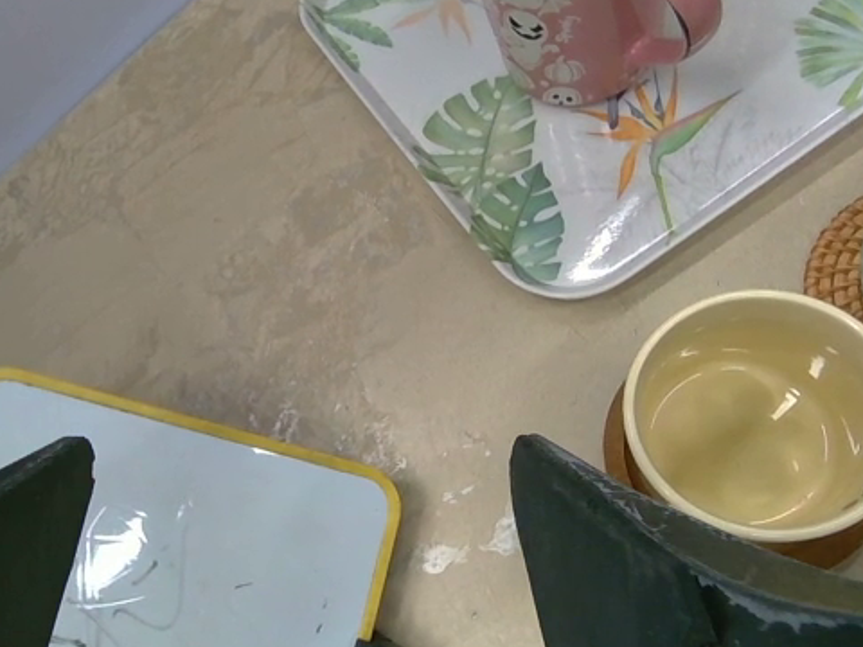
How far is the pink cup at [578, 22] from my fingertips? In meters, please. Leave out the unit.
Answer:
0.257
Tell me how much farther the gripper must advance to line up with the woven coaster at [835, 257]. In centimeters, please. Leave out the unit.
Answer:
15.1
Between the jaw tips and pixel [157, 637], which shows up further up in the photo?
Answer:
the jaw tips
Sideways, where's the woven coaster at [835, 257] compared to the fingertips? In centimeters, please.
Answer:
right: 23.2
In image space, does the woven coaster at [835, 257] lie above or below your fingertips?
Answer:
above
